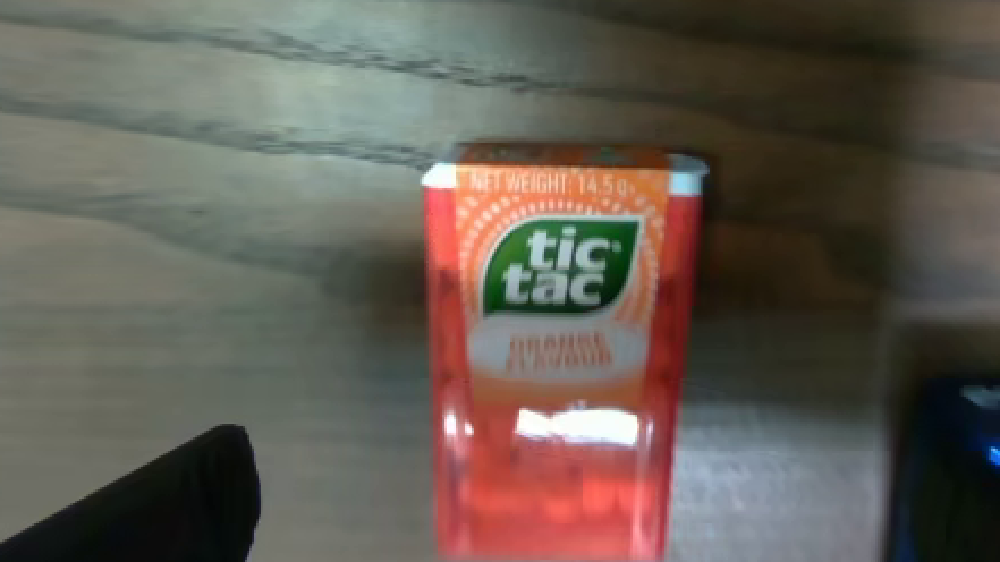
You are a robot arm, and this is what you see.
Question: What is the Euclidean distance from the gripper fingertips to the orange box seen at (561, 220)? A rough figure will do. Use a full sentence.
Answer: Distance from the claw tips to the orange box seen at (561, 220) is estimated at 4 centimetres.

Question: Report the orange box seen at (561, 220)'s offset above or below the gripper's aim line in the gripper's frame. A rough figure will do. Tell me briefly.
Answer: Move 3 centimetres up.

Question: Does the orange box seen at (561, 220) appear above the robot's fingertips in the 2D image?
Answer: Yes.

